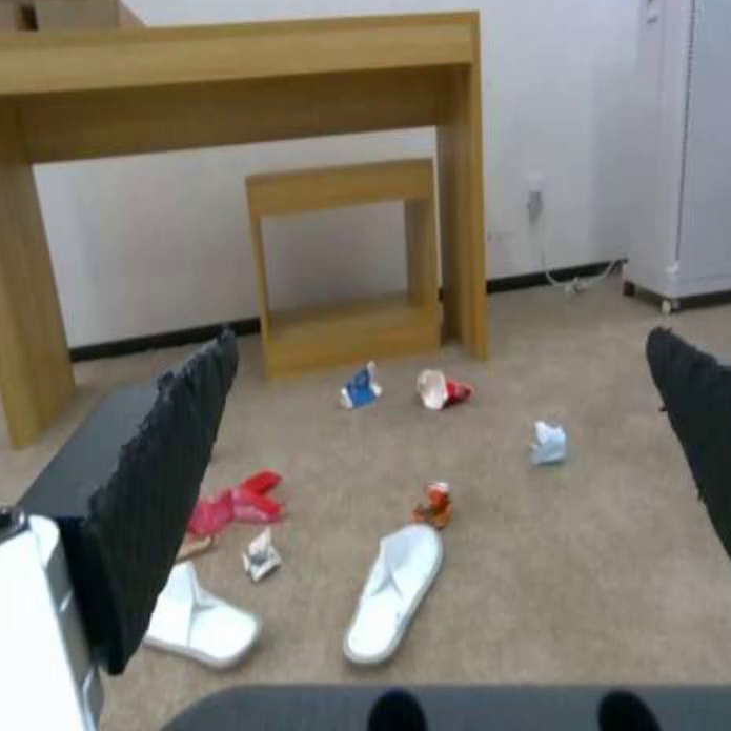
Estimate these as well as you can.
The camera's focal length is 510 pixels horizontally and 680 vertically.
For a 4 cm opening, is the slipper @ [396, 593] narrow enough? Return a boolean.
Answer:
false
